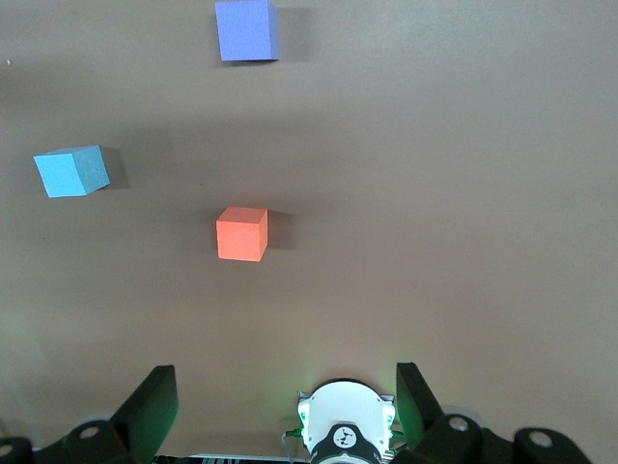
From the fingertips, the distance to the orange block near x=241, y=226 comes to 15.0 in.
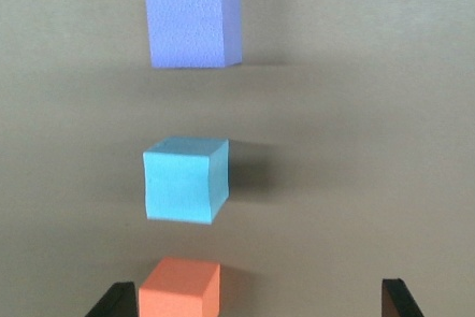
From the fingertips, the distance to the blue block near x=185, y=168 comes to 7.8 in.
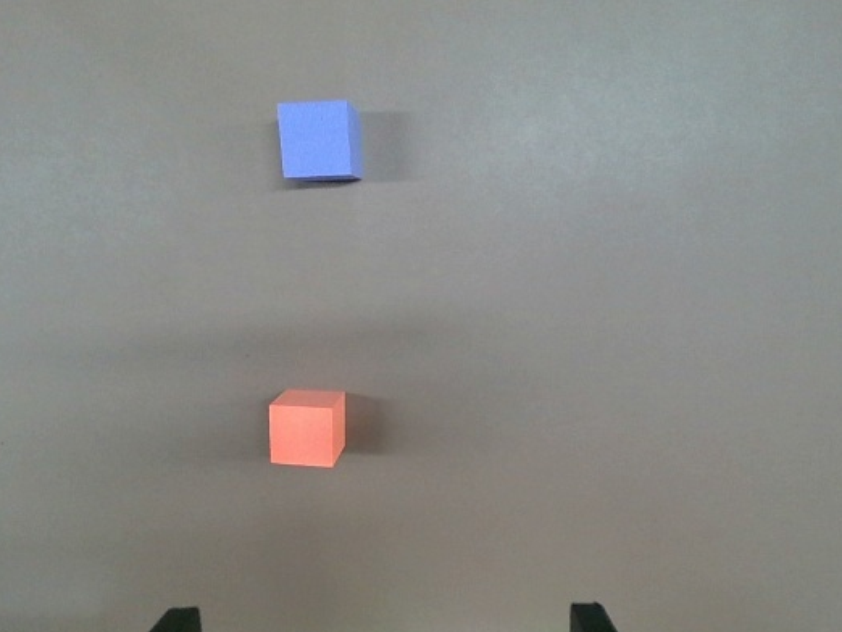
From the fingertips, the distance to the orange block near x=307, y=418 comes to 17.6 in.
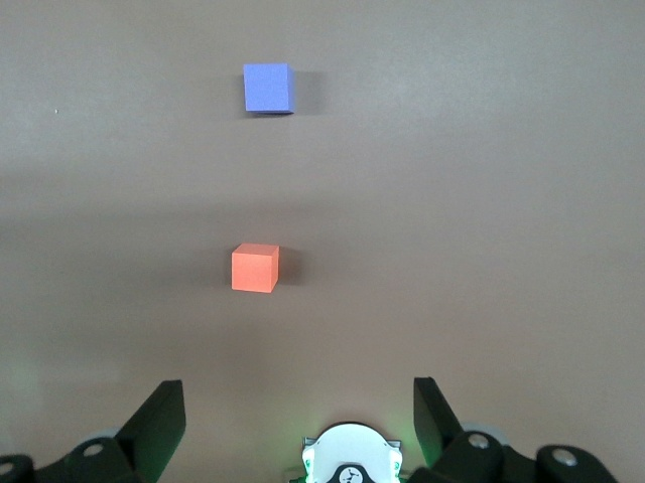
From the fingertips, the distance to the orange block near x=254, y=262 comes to 17.5 in.
